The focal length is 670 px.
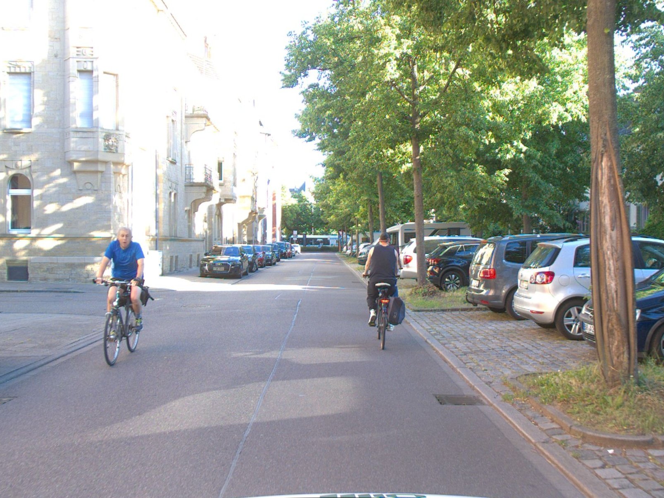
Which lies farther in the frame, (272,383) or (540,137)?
(540,137)

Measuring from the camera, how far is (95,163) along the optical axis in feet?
79.8

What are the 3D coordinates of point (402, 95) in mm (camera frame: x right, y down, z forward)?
(1988, -4142, 18931)

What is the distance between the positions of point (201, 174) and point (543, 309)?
32.1 metres

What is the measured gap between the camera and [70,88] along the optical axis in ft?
79.2

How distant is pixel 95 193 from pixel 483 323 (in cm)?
1681

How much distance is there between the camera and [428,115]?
20871 mm

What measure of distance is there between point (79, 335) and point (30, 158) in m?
15.4

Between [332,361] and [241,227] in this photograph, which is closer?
[332,361]

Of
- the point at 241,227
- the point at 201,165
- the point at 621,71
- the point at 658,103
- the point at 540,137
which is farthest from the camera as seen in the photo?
the point at 241,227

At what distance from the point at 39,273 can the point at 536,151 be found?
61.3ft

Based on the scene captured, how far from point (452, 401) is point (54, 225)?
21.2 metres

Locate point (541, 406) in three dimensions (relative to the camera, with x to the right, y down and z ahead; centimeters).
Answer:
(200, 144, 640)

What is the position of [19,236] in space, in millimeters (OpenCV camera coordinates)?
(-11378, -425, 24474)

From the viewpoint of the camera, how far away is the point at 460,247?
21.5m

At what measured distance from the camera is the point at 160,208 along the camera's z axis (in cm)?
3108

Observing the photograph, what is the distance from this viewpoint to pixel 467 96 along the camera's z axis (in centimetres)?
1691

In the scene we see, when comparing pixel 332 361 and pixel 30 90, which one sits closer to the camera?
pixel 332 361

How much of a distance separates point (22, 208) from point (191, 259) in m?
10.9

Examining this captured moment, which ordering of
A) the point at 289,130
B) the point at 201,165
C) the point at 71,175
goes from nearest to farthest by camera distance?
the point at 71,175, the point at 289,130, the point at 201,165

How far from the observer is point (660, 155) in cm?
1481

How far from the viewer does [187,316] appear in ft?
46.8

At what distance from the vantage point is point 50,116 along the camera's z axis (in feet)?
80.3
